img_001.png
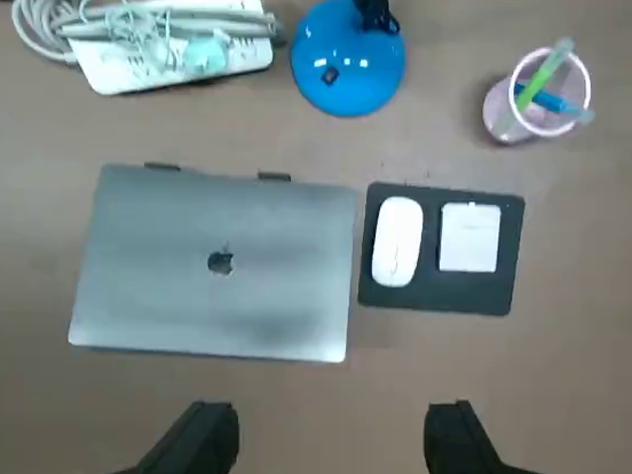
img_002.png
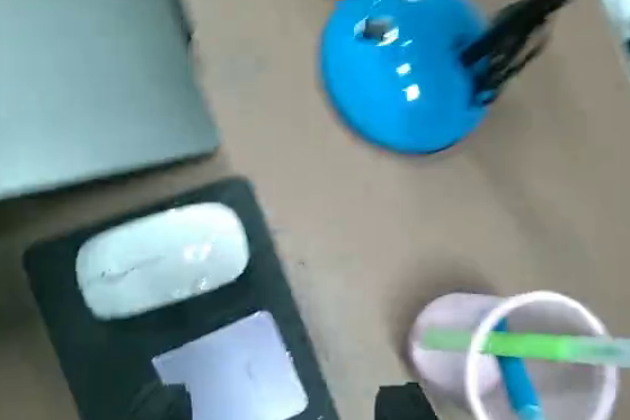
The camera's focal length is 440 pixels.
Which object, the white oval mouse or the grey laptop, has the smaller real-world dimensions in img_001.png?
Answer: The white oval mouse.
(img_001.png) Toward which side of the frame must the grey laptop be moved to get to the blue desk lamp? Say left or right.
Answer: Right.
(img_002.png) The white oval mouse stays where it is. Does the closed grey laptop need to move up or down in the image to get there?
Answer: Down.
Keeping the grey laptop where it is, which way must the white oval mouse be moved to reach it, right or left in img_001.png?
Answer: Left.
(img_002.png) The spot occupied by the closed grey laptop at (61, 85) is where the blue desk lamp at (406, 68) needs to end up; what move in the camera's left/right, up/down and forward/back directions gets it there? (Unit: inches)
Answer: Left 7.9 inches, down 1.6 inches, back 2.8 inches.
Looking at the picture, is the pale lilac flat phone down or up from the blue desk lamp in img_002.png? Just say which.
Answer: Down.
